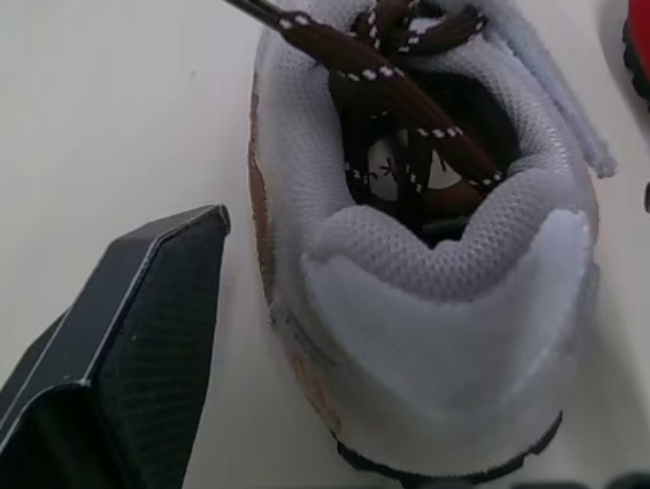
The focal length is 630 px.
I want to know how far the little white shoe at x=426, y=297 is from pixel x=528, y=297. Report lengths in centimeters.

Roughly 1.2 centimeters

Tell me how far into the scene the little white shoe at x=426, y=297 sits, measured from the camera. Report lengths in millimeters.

Roughly 74 millimeters

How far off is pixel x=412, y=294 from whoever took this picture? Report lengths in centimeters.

Roughly 7.4 centimeters

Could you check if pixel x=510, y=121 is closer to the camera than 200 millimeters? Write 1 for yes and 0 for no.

1

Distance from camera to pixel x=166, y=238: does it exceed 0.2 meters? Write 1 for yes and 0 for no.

0

